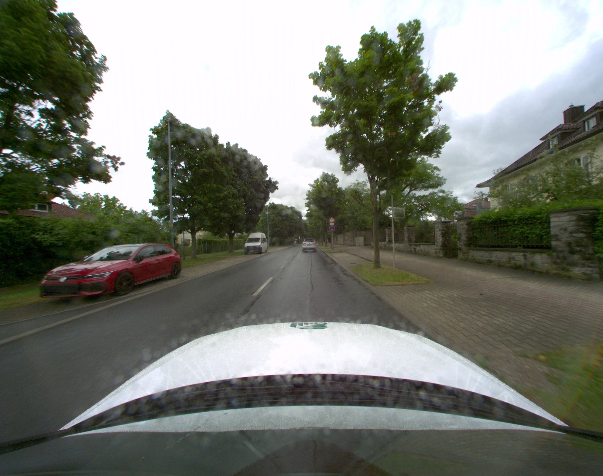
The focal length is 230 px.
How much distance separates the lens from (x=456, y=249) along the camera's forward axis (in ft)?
40.1

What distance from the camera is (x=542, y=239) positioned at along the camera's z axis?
7350 millimetres

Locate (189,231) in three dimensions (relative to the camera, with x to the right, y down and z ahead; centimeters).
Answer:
(-929, -43, 1804)

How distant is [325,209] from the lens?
2699cm

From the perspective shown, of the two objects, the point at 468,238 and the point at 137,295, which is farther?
the point at 468,238

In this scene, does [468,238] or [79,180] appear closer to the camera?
[79,180]

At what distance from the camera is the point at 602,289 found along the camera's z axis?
5.12 meters

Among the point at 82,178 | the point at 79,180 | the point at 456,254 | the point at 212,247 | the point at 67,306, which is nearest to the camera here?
the point at 67,306

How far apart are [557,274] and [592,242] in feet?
3.72

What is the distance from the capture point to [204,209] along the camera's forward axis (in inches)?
670

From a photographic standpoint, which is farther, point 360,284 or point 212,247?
point 212,247

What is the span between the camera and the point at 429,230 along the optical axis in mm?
14051

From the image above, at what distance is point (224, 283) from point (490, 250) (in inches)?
412

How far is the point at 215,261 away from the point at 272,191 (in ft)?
47.5

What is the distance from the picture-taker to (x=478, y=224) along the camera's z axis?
9985 millimetres

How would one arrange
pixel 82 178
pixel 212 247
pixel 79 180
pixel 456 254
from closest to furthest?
1. pixel 79 180
2. pixel 82 178
3. pixel 456 254
4. pixel 212 247

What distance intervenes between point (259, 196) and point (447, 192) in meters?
20.9

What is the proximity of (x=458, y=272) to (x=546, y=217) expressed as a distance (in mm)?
2984

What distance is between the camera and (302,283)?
7759 millimetres

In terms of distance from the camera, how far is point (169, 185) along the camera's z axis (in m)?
13.2

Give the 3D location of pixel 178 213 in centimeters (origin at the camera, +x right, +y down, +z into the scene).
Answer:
(-933, -165, 1657)

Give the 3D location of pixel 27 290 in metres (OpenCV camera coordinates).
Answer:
(-11.12, 2.13, 9.03)

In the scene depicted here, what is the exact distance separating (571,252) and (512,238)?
2199 mm
